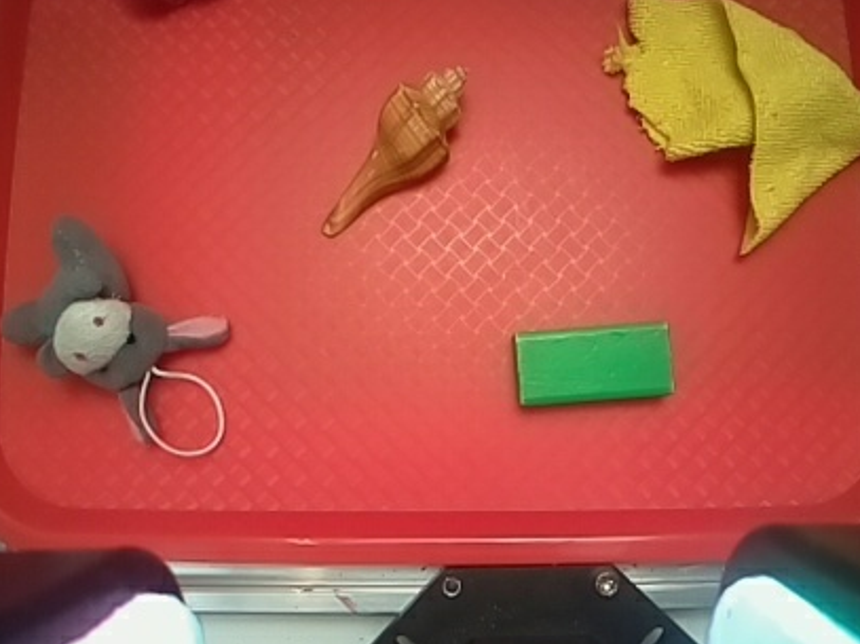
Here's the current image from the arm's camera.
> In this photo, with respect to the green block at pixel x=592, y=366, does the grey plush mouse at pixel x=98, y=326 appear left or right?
left
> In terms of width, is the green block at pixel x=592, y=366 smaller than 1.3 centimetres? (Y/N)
N
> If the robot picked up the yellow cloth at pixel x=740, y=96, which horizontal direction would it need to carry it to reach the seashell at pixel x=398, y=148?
left
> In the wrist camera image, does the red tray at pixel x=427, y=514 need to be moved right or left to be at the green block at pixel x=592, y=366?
right
